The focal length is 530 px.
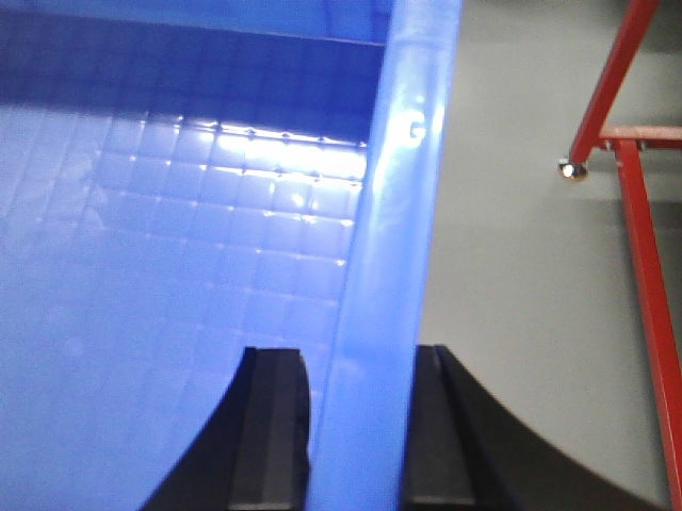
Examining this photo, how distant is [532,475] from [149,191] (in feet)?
0.788

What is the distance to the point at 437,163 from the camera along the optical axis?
0.465ft

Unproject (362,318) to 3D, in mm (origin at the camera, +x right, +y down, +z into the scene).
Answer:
(5, 17, 107)

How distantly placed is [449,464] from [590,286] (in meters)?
1.197

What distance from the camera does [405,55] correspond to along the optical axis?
0.524 ft

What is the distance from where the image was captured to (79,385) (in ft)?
0.817

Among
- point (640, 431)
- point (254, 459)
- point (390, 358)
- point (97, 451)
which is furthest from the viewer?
point (640, 431)

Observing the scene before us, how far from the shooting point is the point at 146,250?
0.886 feet

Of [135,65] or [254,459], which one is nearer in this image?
[254,459]

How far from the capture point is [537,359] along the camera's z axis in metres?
1.093

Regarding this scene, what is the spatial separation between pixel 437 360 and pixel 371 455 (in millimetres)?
24

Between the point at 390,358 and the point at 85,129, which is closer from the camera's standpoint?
the point at 390,358

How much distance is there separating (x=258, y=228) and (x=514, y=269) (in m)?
1.031

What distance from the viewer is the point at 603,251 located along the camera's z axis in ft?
3.889

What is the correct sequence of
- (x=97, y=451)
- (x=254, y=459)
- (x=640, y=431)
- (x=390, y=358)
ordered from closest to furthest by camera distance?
1. (x=254, y=459)
2. (x=390, y=358)
3. (x=97, y=451)
4. (x=640, y=431)

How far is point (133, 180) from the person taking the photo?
27.5 cm

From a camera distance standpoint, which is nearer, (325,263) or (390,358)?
(390,358)

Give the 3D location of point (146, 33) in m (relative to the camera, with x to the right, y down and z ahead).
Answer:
(-0.120, -0.127, 0.329)

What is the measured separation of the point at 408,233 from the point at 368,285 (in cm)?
1.7

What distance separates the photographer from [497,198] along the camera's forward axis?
127.4cm

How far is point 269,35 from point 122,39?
0.091 m

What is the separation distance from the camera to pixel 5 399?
244mm

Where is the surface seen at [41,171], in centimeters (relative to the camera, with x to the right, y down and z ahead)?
(-16.7, -3.7, 29.7)
